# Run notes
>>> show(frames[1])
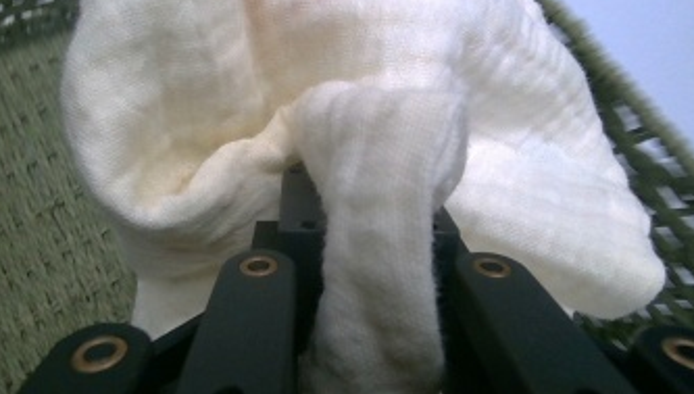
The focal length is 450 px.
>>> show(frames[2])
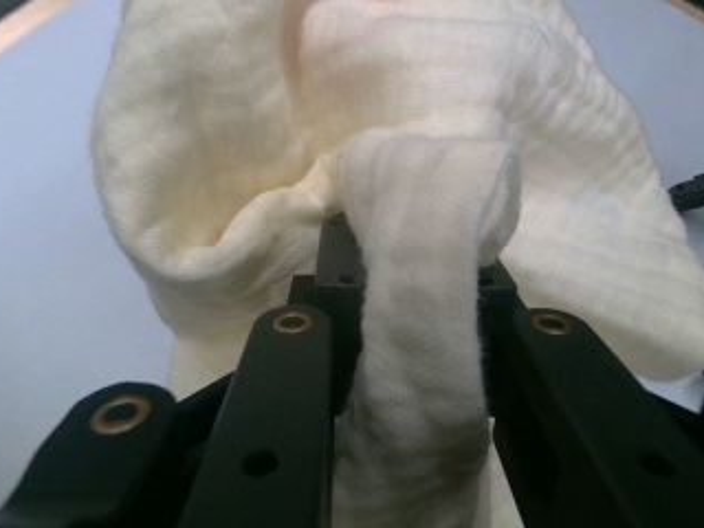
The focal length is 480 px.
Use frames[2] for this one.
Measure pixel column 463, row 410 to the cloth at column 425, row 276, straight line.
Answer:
They're about 2.2 cm apart.
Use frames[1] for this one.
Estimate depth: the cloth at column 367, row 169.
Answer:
About 8.2 cm.
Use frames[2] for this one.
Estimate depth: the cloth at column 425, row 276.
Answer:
Somewhere near 7.7 cm.
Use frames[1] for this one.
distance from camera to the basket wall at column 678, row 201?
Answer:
15.6 cm, roughly.
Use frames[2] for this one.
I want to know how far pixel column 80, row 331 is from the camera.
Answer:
About 23.9 cm from the camera.
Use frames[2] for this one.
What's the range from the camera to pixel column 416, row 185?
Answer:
About 8.3 cm.
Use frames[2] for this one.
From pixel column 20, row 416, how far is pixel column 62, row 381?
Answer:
Close to 2.3 cm.
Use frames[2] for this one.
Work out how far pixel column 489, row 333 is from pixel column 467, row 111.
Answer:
Around 4.8 cm, point to point.
